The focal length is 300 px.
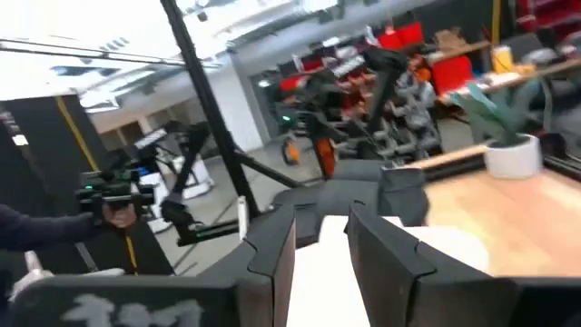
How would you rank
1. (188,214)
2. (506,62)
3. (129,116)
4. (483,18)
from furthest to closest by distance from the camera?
(129,116), (483,18), (506,62), (188,214)

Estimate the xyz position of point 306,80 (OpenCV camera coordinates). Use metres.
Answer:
(0.035, -0.205, 0.709)

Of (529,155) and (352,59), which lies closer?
(529,155)

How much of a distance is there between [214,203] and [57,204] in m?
2.56

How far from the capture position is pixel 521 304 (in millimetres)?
35

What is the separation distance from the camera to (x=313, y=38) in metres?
4.89

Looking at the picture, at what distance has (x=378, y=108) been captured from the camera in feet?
2.58

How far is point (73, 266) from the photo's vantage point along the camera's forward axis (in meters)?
2.05

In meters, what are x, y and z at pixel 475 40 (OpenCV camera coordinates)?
(2.771, -1.885, 4.383)

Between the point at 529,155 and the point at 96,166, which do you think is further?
the point at 96,166

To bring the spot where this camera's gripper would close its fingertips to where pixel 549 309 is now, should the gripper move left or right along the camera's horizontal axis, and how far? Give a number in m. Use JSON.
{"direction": "right", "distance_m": 0.021}

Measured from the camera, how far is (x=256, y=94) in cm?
524.3

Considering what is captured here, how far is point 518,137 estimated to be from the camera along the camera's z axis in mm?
633

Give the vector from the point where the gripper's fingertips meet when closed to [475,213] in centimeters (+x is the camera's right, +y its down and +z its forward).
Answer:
(35.0, 7.5, 46.2)

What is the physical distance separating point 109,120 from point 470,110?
5.57m

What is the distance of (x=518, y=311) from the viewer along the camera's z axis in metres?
0.04

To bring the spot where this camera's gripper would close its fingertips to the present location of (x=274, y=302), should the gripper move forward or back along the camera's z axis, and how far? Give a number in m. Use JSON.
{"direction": "back", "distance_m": 0.048}

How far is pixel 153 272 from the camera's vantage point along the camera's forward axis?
2.54 m

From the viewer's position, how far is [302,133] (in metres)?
0.64

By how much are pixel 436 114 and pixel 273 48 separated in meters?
3.52

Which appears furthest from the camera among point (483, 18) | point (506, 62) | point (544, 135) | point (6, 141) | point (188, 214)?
point (483, 18)

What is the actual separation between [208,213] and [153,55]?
2732 mm

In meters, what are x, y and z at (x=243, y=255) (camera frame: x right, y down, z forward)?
(-0.011, 0.020, 0.066)

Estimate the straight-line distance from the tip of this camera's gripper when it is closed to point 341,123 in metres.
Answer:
0.57

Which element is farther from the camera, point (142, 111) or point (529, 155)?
point (142, 111)

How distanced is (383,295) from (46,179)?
2611 millimetres

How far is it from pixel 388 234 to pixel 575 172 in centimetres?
71.7
